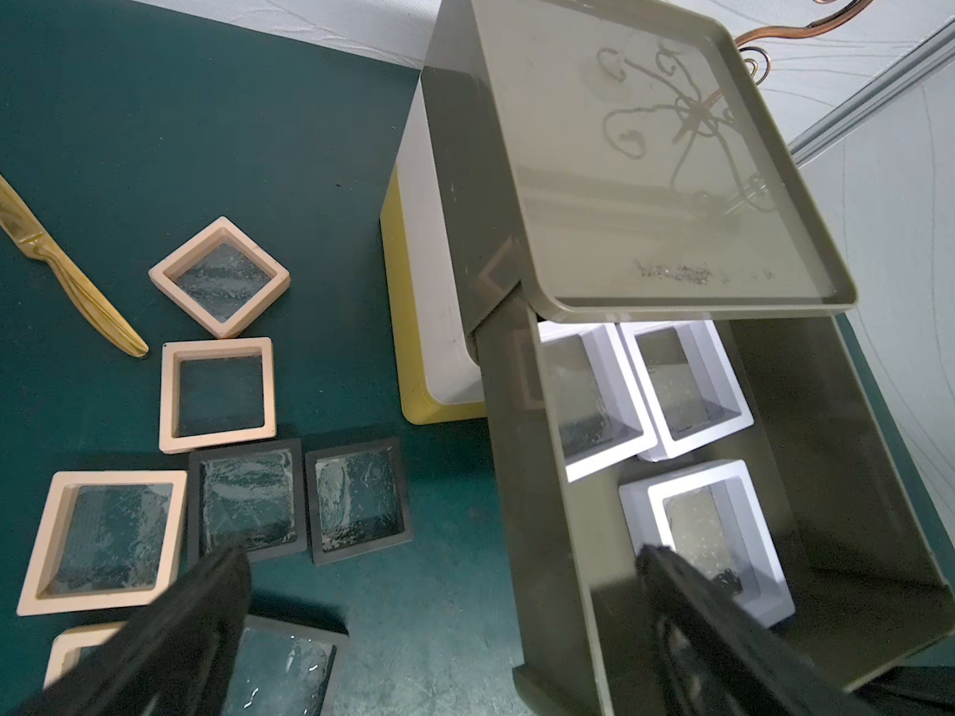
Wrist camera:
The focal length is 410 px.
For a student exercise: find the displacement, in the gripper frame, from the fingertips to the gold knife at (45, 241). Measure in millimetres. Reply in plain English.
Expressed in the hand's own frame, the displacement to the gold knife at (45, 241) is 283 mm left, 19 mm up and 224 mm forward.
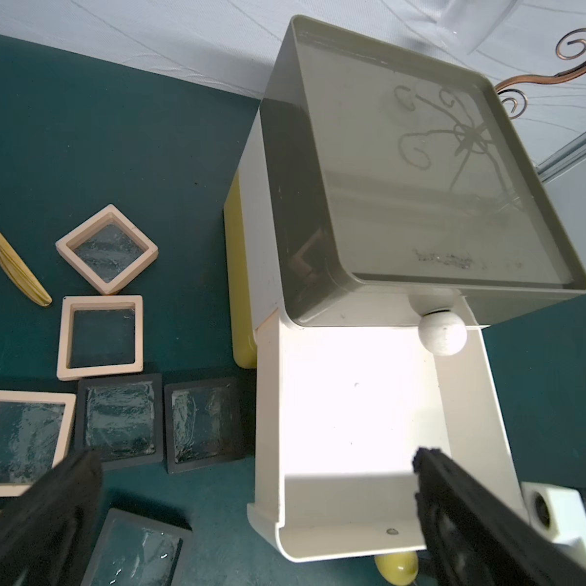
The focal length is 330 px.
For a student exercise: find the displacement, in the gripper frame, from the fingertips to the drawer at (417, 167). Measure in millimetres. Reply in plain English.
Expressed in the hand's own frame, the displacement to the drawer at (417, 167) is 107 mm right, 55 mm up and 169 mm forward.
